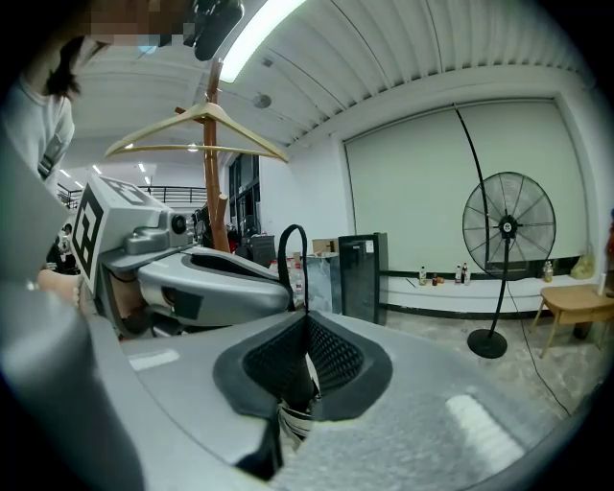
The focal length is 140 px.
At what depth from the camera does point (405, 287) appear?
1527 mm

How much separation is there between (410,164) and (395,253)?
1.17m

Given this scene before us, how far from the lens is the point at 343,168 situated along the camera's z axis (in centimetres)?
201.8

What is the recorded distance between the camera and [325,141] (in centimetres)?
208.2

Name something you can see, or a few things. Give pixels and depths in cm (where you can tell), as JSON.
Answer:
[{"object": "wooden hanger", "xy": [197, 129]}, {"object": "stand", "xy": [209, 182], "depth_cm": 28.6}]

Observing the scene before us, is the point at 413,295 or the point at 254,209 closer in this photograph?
the point at 413,295

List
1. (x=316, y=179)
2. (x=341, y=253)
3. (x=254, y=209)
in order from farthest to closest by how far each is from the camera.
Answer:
(x=254, y=209) → (x=316, y=179) → (x=341, y=253)

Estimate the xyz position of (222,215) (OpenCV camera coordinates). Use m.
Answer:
(-0.180, -0.057, 0.277)

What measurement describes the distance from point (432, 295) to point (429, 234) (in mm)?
711

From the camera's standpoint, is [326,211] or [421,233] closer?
[421,233]

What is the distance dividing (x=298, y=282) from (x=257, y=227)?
211.5 cm

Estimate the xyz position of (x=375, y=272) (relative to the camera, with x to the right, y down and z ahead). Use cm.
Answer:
(56.6, 25.6, 114.5)

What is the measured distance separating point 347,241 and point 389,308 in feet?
3.77

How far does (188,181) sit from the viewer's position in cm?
464.5

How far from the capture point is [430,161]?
1309 mm

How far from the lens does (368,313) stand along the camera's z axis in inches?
47.52

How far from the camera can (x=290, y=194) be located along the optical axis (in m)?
2.75

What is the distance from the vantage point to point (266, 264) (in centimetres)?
262.6
